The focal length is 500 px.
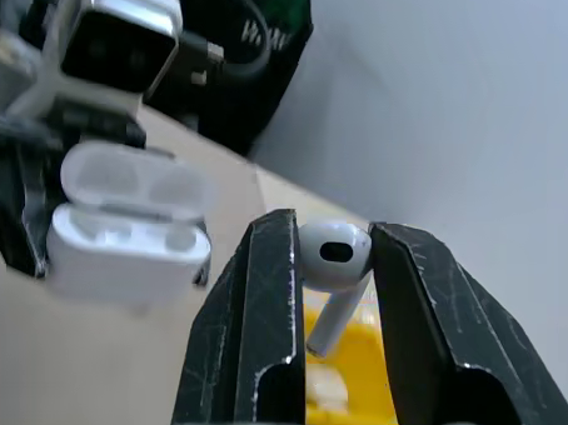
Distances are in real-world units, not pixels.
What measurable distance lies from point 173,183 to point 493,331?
12.8 cm

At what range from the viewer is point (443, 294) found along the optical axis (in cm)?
6.8

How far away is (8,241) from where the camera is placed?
0.529 feet

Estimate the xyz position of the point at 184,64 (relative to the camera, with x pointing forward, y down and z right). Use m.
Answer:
(0.238, -0.072, -0.048)

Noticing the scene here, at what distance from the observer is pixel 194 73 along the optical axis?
0.801 ft

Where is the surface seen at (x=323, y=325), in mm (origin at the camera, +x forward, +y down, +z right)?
(117, 27, 9)

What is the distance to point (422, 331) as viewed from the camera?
0.218 feet

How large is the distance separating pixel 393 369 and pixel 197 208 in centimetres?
11.1

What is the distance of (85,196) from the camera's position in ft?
0.51

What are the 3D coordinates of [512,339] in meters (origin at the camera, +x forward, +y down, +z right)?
(0.062, 0.016, 0.029)

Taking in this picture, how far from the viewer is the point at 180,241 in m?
0.17

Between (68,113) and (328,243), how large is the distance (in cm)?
17.0

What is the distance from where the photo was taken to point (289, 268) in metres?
0.07

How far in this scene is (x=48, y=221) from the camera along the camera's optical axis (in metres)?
0.16

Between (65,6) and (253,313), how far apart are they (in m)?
0.19

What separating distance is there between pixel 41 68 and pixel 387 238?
0.667 ft

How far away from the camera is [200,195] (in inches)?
6.95
